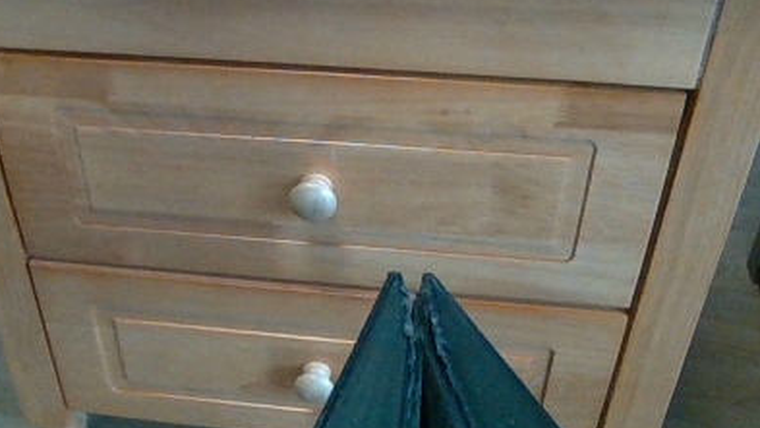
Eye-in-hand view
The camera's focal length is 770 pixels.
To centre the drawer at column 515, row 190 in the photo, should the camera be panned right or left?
right

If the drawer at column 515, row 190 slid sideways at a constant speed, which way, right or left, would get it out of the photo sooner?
right

